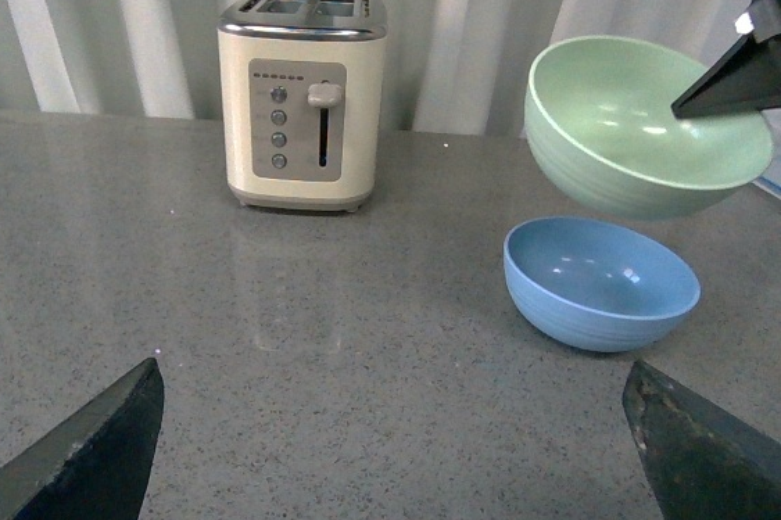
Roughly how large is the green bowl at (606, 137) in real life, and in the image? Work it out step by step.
True span ~ 13.6 cm
Edge pixels: (526, 102), (769, 163)
Span in pixels = sqrt((769 - 526)**2 + (163 - 102)**2) = 251 px
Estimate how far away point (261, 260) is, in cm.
49.8
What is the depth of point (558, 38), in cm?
70.5
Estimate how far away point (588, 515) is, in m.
0.287
